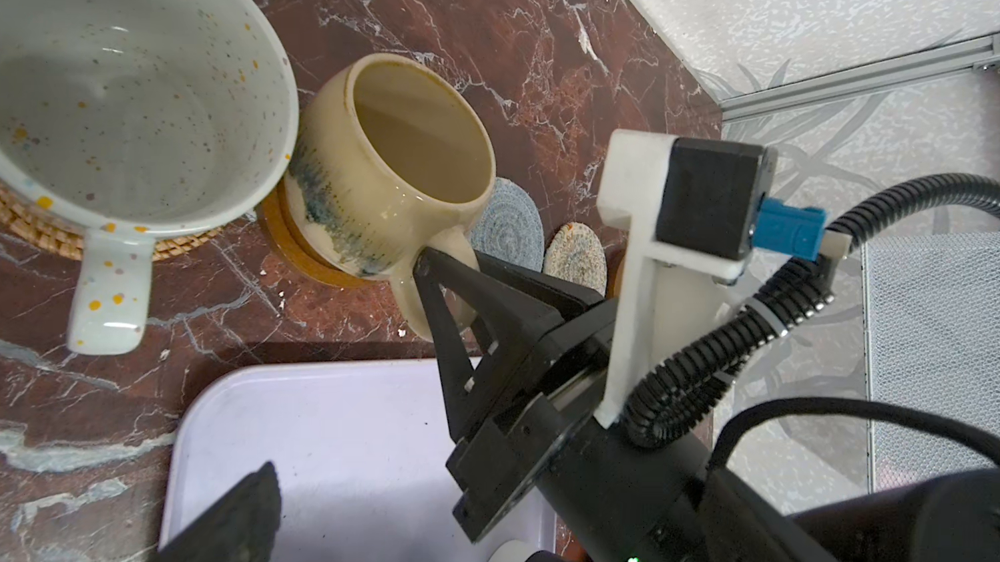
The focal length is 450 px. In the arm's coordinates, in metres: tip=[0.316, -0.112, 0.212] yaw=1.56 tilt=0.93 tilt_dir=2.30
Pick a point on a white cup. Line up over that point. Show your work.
White cup: pixel (111, 70)
Where the gripper would land: (218, 378)
Error right in the image ≈ -0.050 m
Error up in the image ≈ 0.133 m
Image right, in the arm's axes = (cos(yaw), sin(yaw)) = (cos(1.56), sin(1.56)) = (0.011, 1.000)
Image up, in the arm's axes = (-sin(yaw), cos(yaw)) = (-1.000, 0.011)
Move = error right × image right + error up × image up = -0.050 × (0.011, 1.000) + 0.133 × (-1.000, 0.011) = (-0.134, -0.049) m
Target = tip + move = (0.316, -0.112) + (-0.134, -0.049) = (0.182, -0.161) m
Length of the move = √((-0.134)² + (-0.049)²) = 0.143 m
Already lined up (within 0.02 m)? 0.143 ≥ 0.02, so no
